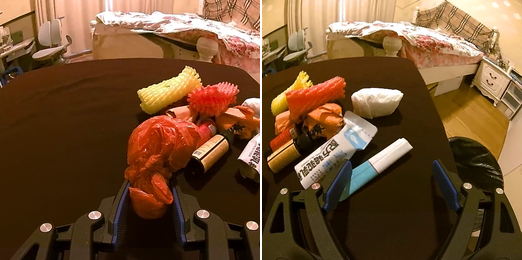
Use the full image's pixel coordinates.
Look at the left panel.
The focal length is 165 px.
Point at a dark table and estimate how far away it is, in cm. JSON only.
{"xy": [40, 129], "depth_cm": 20.9}
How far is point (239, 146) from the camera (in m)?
0.188
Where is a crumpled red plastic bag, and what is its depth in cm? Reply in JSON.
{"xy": [161, 148], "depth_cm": 10.0}
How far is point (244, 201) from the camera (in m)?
0.138
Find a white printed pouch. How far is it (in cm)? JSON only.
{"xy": [256, 154], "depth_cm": 14.8}
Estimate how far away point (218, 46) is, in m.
0.545
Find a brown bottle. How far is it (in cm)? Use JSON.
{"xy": [211, 154], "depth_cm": 15.2}
